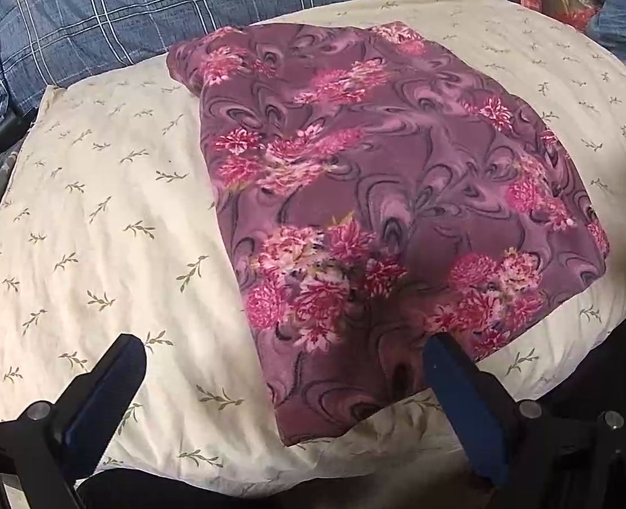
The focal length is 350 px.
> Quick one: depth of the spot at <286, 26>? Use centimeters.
I'd say 24 centimeters.
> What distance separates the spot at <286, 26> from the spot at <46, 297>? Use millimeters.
Looks like 280 millimeters.
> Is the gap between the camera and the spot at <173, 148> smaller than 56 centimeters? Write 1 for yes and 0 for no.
1
